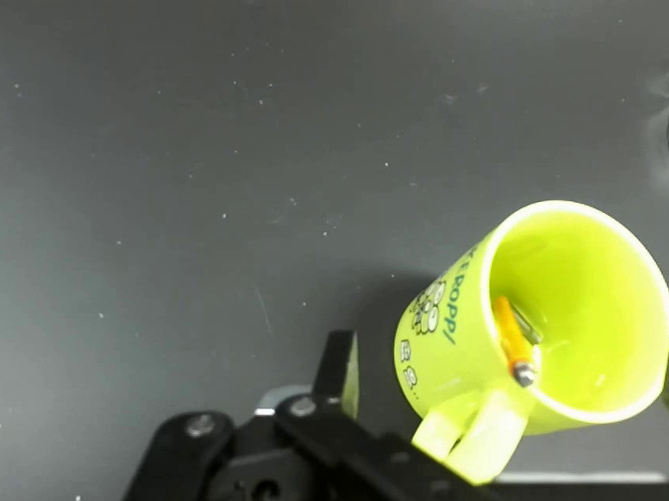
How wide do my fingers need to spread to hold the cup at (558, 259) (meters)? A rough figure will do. 0.07 m
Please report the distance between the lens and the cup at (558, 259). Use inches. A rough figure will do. 10 in
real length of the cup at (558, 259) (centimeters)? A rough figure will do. 12 cm
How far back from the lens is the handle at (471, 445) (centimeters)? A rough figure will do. 20 cm
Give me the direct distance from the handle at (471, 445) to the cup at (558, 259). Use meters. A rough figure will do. 0.10 m
